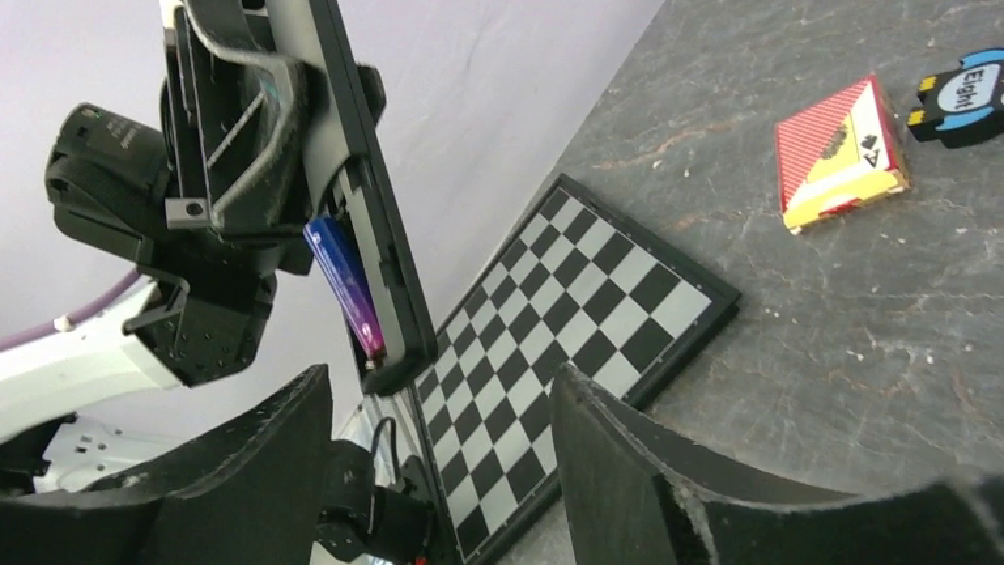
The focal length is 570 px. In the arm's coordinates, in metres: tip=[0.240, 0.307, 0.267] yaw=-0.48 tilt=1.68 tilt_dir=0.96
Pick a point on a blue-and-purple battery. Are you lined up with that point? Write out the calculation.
Blue-and-purple battery: at (347, 285)
Spot straight below the gripper: (440, 374)
Gap right in the image ≈ -0.001 m
Gap up in the image ≈ 0.014 m
Image right, in the arm's axes = (cos(yaw), sin(yaw)) = (cos(-0.48), sin(-0.48)) = (0.887, -0.462)
Image up, in the arm's axes = (-sin(yaw), cos(yaw)) = (0.462, 0.887)
Move = gap right × image right + gap up × image up = -0.001 × (0.887, -0.462) + 0.014 × (0.462, 0.887) = (0.006, 0.013) m
New position = tip + move = (0.240, 0.307) + (0.006, 0.013) = (0.246, 0.320) m
Length of the move = √(0.006² + 0.013²) = 0.014 m
Lined up (within 0.02 m)? 0.014 < 0.02, so yes
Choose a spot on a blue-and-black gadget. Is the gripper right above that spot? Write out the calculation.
Blue-and-black gadget: at (965, 93)
Spot straight below the gripper: (440, 374)
Gap right in the image ≈ 0.185 m
Gap up in the image ≈ 0.219 m
Image right, in the arm's axes = (cos(yaw), sin(yaw)) = (cos(-0.48), sin(-0.48)) = (0.887, -0.462)
Image up, in the arm's axes = (-sin(yaw), cos(yaw)) = (0.462, 0.887)
Move = gap right × image right + gap up × image up = 0.185 × (0.887, -0.462) + 0.219 × (0.462, 0.887) = (0.265, 0.109) m
New position = tip + move = (0.240, 0.307) + (0.265, 0.109) = (0.505, 0.416) m
Length of the move = √(0.265² + 0.109²) = 0.287 m
Lined up (within 0.02 m)? 0.287 ≥ 0.02, so no
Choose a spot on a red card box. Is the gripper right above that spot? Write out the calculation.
Red card box: at (839, 152)
Spot straight below the gripper: (440, 374)
Gap right in the image ≈ 0.125 m
Gap up in the image ≈ 0.238 m
Image right, in the arm's axes = (cos(yaw), sin(yaw)) = (cos(-0.48), sin(-0.48)) = (0.887, -0.462)
Image up, in the arm's axes = (-sin(yaw), cos(yaw)) = (0.462, 0.887)
Move = gap right × image right + gap up × image up = 0.125 × (0.887, -0.462) + 0.238 × (0.462, 0.887) = (0.221, 0.153) m
New position = tip + move = (0.240, 0.307) + (0.221, 0.153) = (0.461, 0.460) m
Length of the move = √(0.221² + 0.153²) = 0.269 m
Lined up (within 0.02 m)? 0.269 ≥ 0.02, so no
